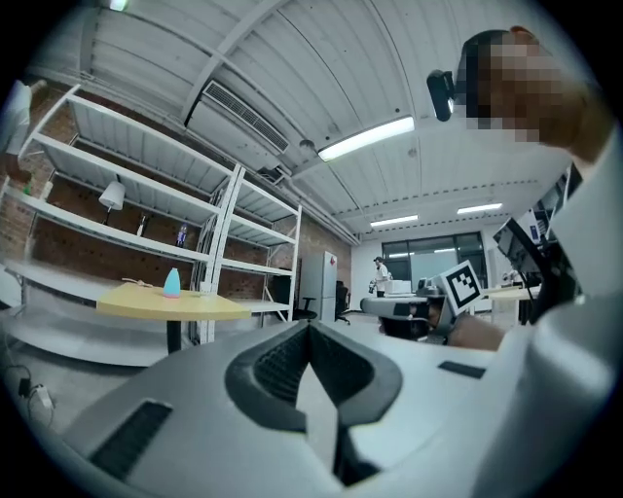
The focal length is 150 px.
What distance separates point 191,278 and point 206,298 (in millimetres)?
919

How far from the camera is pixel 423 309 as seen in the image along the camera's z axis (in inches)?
6.96

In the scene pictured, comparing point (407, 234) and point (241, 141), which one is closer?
point (241, 141)

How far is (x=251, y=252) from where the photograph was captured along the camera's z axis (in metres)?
2.12

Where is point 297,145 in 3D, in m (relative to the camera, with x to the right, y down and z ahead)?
(-0.211, -1.609, 2.022)

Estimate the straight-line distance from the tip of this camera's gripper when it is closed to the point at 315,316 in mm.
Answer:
2303

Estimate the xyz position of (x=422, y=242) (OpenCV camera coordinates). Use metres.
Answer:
(3.900, -0.184, 4.400)

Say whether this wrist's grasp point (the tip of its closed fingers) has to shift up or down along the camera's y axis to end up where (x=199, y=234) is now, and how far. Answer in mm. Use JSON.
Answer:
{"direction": "up", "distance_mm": 211}

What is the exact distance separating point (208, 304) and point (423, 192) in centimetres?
399.6

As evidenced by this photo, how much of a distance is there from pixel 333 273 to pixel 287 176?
1.99 metres

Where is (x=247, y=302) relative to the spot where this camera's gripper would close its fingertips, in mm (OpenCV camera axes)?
(-752, 598, 1486)

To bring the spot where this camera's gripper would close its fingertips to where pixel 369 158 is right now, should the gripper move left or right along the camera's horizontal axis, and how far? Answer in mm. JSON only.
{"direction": "right", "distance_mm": 968}

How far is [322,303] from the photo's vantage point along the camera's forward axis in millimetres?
2450

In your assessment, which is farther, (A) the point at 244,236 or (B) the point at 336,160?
(B) the point at 336,160

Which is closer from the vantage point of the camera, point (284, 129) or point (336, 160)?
point (284, 129)

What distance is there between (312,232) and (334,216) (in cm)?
97.0

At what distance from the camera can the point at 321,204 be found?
354.1 cm

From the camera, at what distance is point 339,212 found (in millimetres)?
3983

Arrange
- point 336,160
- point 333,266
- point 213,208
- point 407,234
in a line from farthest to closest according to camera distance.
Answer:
point 407,234, point 333,266, point 336,160, point 213,208

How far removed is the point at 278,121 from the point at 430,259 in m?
5.52

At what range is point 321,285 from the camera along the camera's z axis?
254.4cm

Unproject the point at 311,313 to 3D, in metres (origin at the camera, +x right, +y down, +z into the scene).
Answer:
(0.016, 1.017, 2.153)

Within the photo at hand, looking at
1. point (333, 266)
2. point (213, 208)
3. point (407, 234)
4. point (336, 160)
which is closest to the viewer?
point (213, 208)

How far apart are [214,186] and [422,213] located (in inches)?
192.15

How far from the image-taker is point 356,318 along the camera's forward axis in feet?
11.14

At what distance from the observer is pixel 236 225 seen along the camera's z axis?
148.4cm

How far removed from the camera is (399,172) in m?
2.33
